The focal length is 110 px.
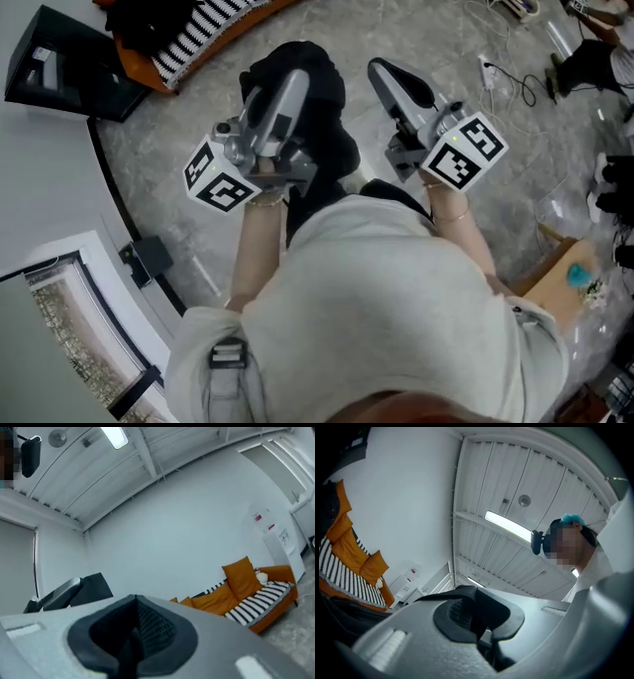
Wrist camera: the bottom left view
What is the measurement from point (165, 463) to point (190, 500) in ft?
3.165

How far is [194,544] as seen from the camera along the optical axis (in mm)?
1700

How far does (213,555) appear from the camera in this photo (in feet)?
5.296

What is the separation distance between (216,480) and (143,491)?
1.505 m

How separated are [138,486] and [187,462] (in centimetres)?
116.1

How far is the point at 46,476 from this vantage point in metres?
0.798

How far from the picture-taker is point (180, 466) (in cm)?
194.0

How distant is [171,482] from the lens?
76.21 inches

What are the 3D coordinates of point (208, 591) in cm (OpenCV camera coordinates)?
(76.1, 56.9, 152.4)

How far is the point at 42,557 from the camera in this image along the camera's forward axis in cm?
99.6

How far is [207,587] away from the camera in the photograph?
1.571 metres

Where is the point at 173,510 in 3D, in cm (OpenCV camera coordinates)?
(31.1, -76.4, 184.9)

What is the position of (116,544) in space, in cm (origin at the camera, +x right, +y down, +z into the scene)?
(-81.5, -17.1, 200.7)

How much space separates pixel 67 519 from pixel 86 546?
2.435 ft

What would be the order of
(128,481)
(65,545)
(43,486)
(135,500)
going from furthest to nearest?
(135,500) → (128,481) → (65,545) → (43,486)

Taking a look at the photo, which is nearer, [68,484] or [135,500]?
[68,484]

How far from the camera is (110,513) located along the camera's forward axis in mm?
2169

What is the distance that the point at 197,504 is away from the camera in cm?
177.3

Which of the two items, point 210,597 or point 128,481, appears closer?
point 210,597

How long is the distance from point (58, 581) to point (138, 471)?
2415mm

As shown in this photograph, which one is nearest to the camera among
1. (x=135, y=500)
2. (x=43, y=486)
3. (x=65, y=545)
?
(x=43, y=486)

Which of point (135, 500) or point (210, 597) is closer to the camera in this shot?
point (210, 597)

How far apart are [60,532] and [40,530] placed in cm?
40.6
